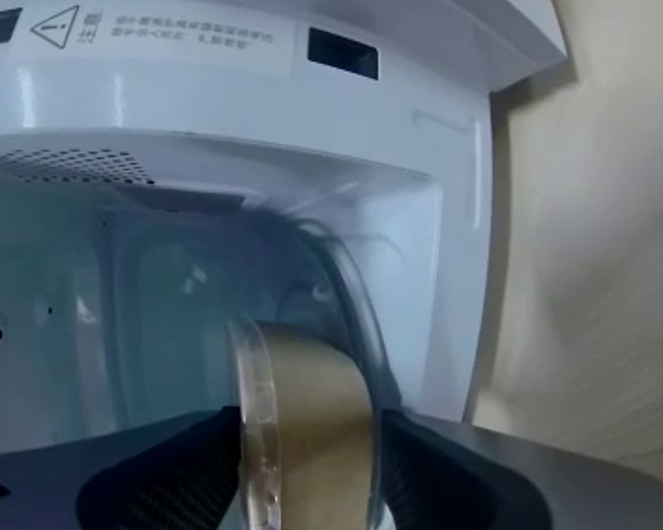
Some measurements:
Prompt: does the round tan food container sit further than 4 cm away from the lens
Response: yes

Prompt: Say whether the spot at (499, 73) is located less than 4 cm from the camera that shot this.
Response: no

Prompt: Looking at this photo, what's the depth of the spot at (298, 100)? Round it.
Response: 7 cm

